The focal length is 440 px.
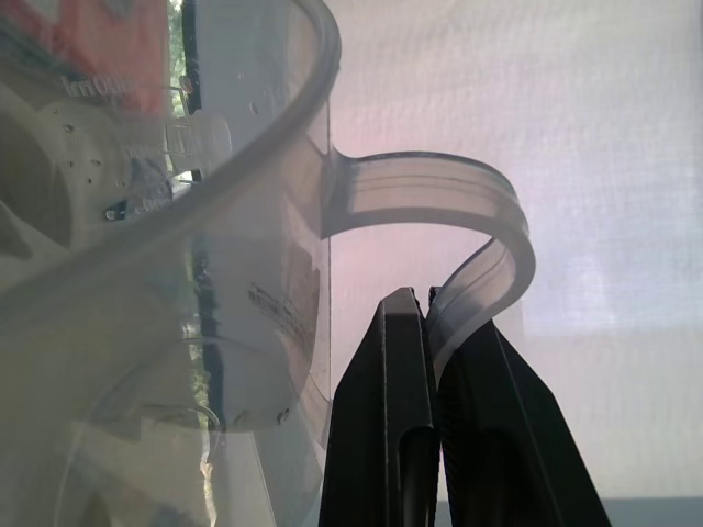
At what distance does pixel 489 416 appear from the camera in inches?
2.50

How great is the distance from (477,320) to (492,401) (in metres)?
0.014

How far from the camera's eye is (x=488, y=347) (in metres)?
0.070

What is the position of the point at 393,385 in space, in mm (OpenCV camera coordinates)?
(7, 19, 66)

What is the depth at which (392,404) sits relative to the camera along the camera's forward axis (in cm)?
6.3

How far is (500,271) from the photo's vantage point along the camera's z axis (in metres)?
0.077

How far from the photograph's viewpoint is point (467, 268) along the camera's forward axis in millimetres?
80

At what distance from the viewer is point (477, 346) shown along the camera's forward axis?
0.070 meters

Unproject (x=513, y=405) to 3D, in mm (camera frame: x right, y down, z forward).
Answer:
(24, 21, 64)

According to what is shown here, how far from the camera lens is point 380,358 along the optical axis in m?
0.070

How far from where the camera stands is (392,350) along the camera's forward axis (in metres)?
0.070

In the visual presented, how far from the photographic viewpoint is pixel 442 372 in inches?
2.87

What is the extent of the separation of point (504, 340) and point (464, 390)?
12mm

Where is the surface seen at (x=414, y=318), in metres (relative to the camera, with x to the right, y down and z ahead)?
(0.011, 0.009, 0.073)
